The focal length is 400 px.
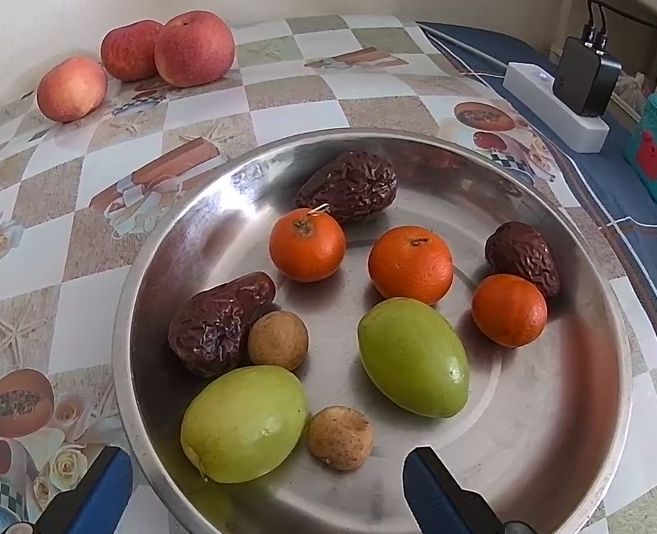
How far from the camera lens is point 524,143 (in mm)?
274

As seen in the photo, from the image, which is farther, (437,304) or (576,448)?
(437,304)

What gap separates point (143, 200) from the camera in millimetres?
238

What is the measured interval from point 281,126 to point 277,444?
0.723 ft

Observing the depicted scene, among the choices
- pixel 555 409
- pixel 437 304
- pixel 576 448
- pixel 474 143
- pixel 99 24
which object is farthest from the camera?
pixel 99 24

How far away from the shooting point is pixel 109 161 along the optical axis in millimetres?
260

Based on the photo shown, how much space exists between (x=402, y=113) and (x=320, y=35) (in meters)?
0.199

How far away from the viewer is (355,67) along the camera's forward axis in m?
0.358

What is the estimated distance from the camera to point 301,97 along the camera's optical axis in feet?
0.971

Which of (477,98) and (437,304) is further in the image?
(477,98)

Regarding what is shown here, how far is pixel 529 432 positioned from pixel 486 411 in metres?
0.024

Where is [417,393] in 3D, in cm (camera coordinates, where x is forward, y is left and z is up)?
(14.2, -3.4, -4.6)

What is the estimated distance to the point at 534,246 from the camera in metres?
0.180

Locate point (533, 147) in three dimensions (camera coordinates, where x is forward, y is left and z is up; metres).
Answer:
(0.273, -0.162, 0.100)

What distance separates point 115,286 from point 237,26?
0.397 m

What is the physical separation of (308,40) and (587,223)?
0.333m

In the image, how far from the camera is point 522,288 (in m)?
0.165

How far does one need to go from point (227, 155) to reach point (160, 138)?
0.205ft

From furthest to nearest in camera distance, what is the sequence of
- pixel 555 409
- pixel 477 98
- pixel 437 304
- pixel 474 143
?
pixel 477 98, pixel 474 143, pixel 437 304, pixel 555 409

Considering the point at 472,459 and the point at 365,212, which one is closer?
the point at 472,459

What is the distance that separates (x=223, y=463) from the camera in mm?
115

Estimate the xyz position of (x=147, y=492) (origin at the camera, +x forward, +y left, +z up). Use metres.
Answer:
(0.134, 0.075, -0.093)

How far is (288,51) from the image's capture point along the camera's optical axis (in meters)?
0.386
